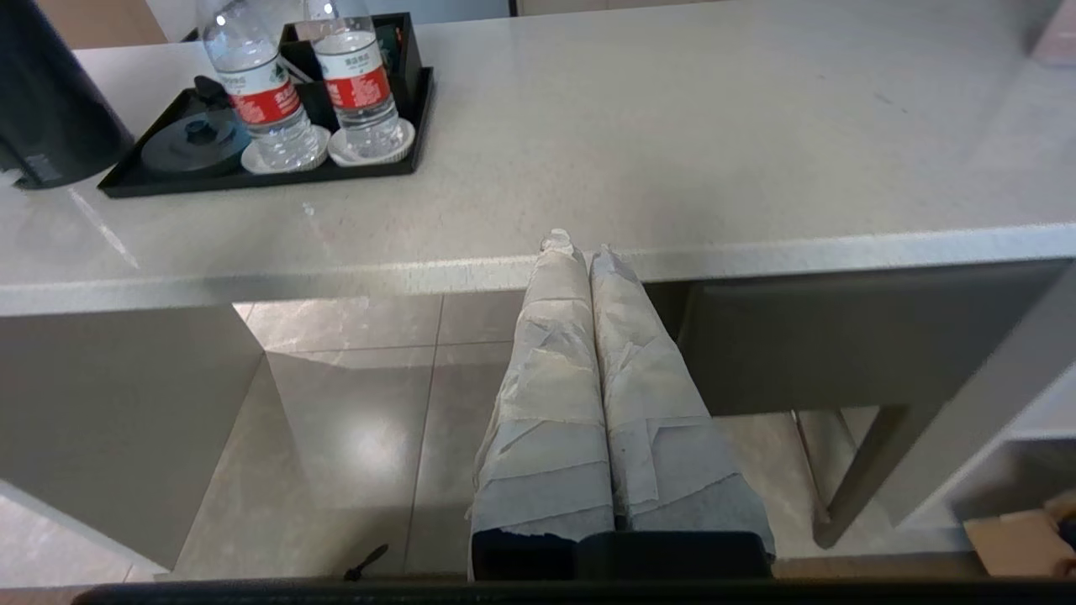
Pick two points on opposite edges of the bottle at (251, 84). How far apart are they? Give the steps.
True span ~ 6.0 cm
Edge pixels: (230, 94), (286, 70)
Span in pixels = sqrt((286 - 230)**2 + (94 - 70)**2) = 61 px
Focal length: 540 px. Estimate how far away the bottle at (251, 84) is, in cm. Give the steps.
Distance = focal length * true span / span in pixels = 540 * 6.0 / 61 = 53.1 cm
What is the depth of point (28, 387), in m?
0.863
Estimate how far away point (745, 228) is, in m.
0.491
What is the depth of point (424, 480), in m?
1.214
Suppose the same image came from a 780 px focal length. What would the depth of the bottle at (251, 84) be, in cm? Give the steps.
Distance = focal length * true span / span in pixels = 780 * 6.0 / 61 = 76.7 cm
